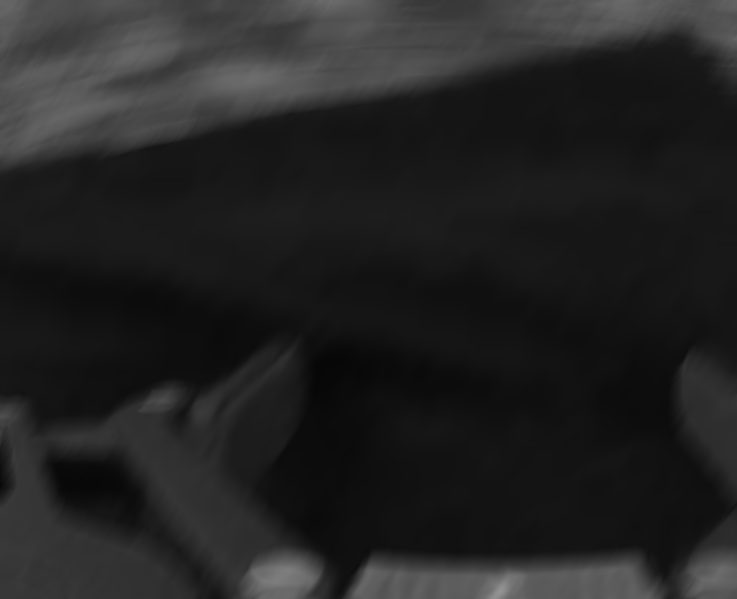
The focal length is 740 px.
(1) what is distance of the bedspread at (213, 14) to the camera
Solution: About 0.289 meters
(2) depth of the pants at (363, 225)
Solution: About 0.173 meters
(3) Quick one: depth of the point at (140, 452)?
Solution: About 0.085 meters
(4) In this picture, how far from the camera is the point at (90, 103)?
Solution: About 0.246 meters
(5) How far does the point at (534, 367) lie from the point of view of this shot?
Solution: About 0.144 meters
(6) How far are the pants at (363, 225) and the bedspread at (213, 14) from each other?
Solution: About 0.165 meters
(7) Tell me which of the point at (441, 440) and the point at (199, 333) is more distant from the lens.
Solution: The point at (199, 333)
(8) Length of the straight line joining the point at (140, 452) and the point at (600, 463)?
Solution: About 0.082 meters
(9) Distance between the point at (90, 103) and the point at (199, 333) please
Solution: About 0.131 meters
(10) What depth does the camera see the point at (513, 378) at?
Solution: About 0.143 meters
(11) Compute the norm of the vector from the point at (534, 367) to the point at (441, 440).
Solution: About 0.024 meters
